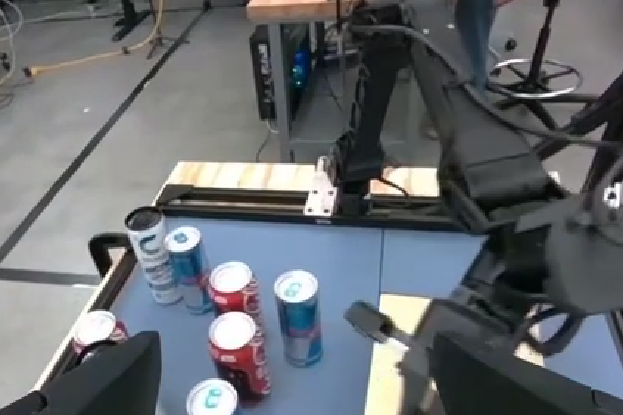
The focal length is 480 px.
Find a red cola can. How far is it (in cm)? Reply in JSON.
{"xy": [237, 345], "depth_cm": 54.4}
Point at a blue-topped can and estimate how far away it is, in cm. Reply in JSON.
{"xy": [184, 237], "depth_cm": 68.1}
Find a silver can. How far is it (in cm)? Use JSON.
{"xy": [146, 225], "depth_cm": 68.5}
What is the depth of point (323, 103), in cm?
259.1
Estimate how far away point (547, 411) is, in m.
0.070
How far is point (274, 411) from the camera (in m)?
0.615
